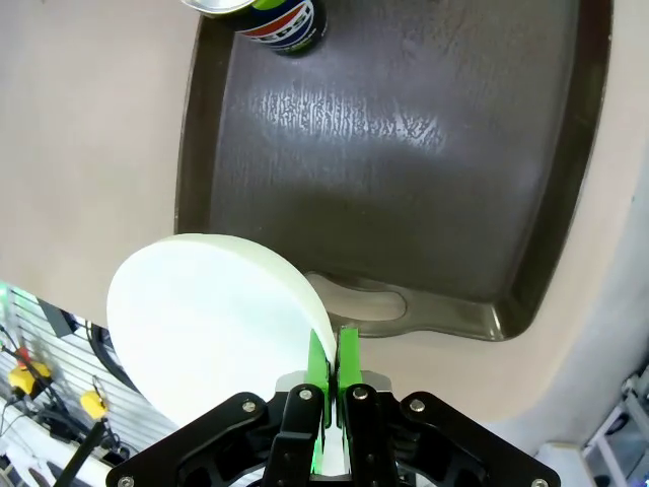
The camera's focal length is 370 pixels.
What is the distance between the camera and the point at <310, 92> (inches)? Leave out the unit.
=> 9.5
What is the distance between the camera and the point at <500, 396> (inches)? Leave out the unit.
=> 12.6
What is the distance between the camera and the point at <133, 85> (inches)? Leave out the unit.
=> 10.0
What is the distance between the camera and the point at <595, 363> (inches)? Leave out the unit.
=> 48.4
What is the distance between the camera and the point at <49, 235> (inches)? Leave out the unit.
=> 12.6
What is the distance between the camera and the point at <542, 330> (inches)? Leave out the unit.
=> 11.3
